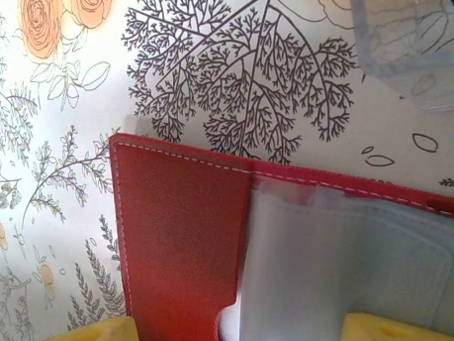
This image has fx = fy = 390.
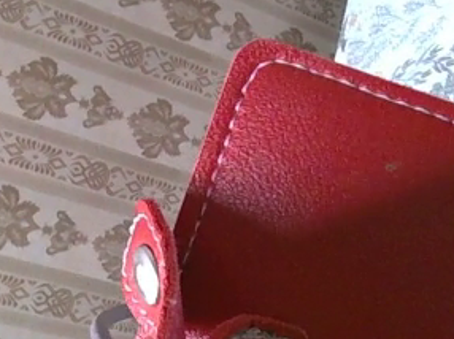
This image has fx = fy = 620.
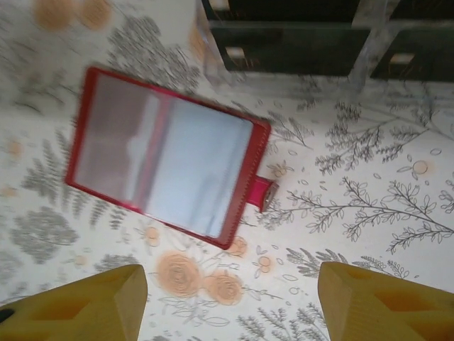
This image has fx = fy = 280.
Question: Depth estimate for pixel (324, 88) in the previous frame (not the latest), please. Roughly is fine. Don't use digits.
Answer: ten centimetres

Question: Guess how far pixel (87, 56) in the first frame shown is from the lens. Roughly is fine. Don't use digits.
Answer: fifteen centimetres

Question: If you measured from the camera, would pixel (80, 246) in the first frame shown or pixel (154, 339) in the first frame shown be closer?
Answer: pixel (154, 339) in the first frame shown

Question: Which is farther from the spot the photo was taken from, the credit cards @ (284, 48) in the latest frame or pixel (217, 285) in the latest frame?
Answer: pixel (217, 285) in the latest frame

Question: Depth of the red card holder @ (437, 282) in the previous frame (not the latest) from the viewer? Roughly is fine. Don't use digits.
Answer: eleven centimetres

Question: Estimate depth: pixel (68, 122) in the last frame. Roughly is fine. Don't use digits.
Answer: twenty-four centimetres

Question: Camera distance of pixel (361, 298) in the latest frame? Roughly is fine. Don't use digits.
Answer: seven centimetres

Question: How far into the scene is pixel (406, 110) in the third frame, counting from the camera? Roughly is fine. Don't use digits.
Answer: nineteen centimetres

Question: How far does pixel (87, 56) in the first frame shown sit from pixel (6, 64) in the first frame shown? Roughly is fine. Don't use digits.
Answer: eight centimetres

